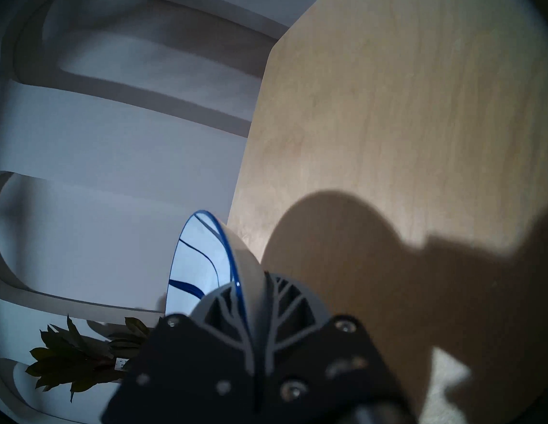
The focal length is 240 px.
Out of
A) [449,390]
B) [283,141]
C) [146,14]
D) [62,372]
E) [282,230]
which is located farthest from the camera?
[146,14]

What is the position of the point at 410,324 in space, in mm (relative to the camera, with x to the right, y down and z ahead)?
(66, 54, 105)

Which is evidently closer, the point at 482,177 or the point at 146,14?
the point at 482,177

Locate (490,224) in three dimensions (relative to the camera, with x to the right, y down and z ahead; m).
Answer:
(0.086, 0.005, 0.082)

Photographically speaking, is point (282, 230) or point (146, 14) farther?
point (146, 14)

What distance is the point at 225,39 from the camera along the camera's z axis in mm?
1439

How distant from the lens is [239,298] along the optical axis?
0.299 ft

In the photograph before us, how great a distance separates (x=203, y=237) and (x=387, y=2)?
227 mm

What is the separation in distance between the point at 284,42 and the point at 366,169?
30.2 cm

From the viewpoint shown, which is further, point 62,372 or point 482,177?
point 62,372

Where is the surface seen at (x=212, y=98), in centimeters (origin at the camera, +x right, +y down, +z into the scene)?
(-40.4, -75.0, 147.7)

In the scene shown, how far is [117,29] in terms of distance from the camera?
1186mm

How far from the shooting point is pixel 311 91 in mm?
235

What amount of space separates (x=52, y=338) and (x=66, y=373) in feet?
0.67

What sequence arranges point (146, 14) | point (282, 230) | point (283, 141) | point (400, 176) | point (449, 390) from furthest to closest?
point (146, 14) → point (283, 141) → point (282, 230) → point (400, 176) → point (449, 390)

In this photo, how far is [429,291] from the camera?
101mm

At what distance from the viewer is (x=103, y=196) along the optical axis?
4.300 ft

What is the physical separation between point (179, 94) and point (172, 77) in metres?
0.12

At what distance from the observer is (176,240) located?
5.004ft

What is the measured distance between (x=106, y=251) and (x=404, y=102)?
5.655ft

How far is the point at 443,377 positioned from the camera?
0.08 metres

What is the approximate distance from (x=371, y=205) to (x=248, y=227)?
21.0 cm

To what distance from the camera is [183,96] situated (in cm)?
141.2
